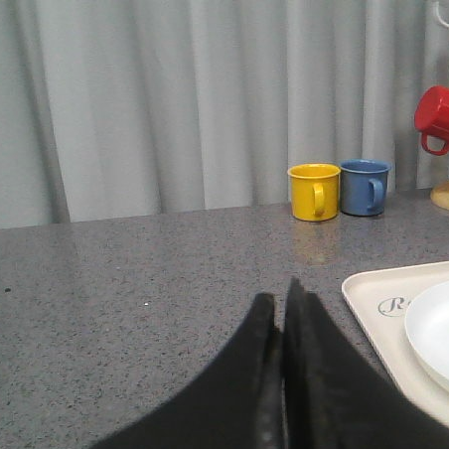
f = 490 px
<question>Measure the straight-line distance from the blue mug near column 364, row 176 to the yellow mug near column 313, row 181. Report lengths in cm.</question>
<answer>Approx. 7.3 centimetres</answer>
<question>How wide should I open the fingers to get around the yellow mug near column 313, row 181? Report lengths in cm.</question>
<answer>Approx. 6.7 centimetres</answer>
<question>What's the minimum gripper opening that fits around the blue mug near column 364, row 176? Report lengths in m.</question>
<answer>Approx. 0.065 metres</answer>
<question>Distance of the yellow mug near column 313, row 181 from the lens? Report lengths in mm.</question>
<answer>Approx. 664 millimetres</answer>
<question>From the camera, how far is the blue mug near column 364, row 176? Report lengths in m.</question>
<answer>Approx. 0.678 metres</answer>
